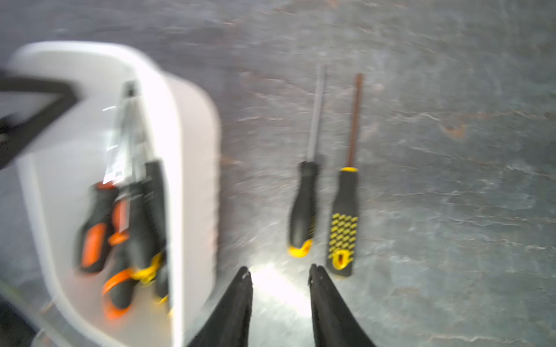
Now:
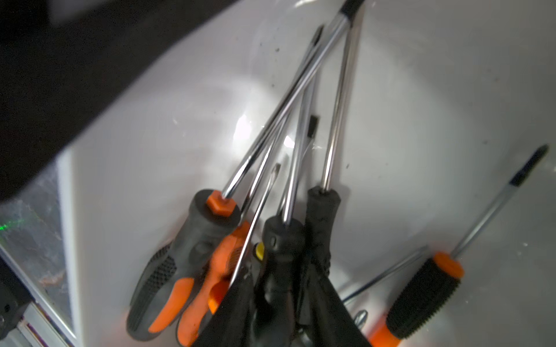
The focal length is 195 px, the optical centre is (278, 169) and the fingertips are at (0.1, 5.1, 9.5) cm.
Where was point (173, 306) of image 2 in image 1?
[100, 240]
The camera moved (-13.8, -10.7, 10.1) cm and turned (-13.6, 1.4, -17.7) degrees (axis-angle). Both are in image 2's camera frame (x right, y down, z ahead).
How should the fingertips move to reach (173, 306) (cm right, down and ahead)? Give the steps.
Same point in image 1: (100, 240)
Lens distortion: small
Without the rotation = (100, 240) rotated by (13.6, -1.4, 17.7) degrees = (89, 136)
Disparity in y = 136 - 306 = -170 px
Pixels from centre = 136 - 169 = -33 px
Depth = (focal length * move down - pixels from centre * move ahead) / disparity = (195 * (-10.7) - (-33) * 10.1) / (-170) = (-2086.5 - (-333.3)) / (-170) = -1753.2 / (-170) = 10.3 cm
Right of the camera ~ -5.5 cm
Down from the camera ~ 6.7 cm
From the fingertips = (right, down, depth) - fingertips = (-5.5, 6.7, 10.3) - (0.1, 5.1, 9.5) = (-5.6, 1.6, 0.8) cm
If I closed now, would that point be between the fingertips? no
